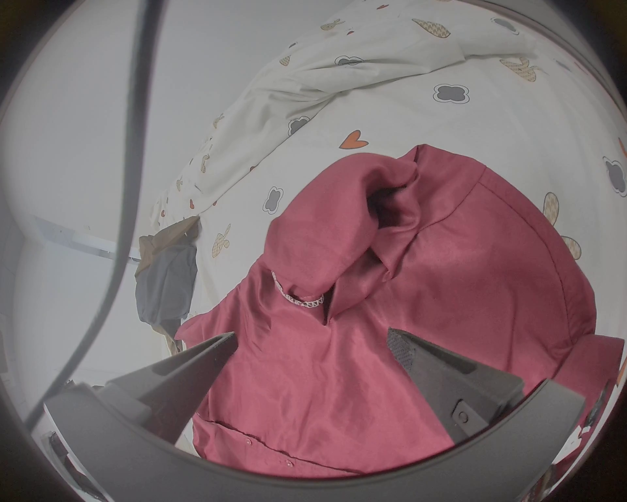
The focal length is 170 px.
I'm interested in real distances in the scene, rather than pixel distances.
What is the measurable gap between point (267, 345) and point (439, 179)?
0.24 meters

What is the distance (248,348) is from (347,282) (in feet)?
0.58

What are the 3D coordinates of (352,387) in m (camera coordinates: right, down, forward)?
(0.033, 0.111, 0.114)

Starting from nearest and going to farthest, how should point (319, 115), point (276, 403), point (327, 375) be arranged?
point (327, 375) < point (276, 403) < point (319, 115)

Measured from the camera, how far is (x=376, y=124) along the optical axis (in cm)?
16.9

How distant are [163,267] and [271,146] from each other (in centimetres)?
41.3

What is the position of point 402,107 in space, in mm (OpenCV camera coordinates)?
(108, -172, 150)

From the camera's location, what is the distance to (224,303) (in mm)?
202

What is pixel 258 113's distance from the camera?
257mm

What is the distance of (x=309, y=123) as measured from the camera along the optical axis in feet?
0.83

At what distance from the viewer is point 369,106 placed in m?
0.18

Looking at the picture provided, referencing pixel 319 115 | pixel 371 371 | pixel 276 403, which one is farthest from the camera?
pixel 319 115

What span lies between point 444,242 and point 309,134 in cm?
25.2

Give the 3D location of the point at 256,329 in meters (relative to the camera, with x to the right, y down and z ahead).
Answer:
(-0.069, 0.095, 0.190)

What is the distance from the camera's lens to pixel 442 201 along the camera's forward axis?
10.7 cm

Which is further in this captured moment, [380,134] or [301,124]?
[301,124]

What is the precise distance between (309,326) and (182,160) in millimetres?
1135

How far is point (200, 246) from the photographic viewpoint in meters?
0.43

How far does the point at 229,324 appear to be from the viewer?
0.20 metres

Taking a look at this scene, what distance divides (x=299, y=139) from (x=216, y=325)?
0.32 meters

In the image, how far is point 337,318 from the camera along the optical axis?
13.3 centimetres

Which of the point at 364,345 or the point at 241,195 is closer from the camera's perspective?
the point at 364,345

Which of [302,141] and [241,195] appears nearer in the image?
[302,141]
